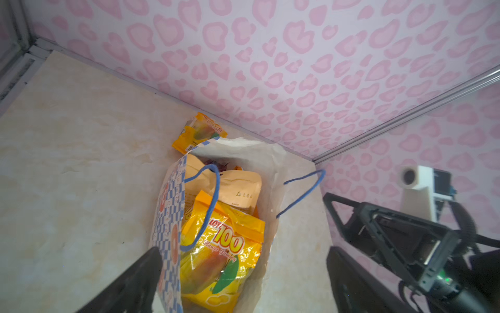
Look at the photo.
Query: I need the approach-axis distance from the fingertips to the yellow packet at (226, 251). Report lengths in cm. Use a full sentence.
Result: Counting only the direction the gripper points, the yellow packet at (226, 251) is ahead of the jaw tips by 11.0 cm.
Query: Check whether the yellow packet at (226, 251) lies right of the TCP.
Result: no
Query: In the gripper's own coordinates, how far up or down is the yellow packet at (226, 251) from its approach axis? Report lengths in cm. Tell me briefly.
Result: The gripper should go 14.4 cm down.
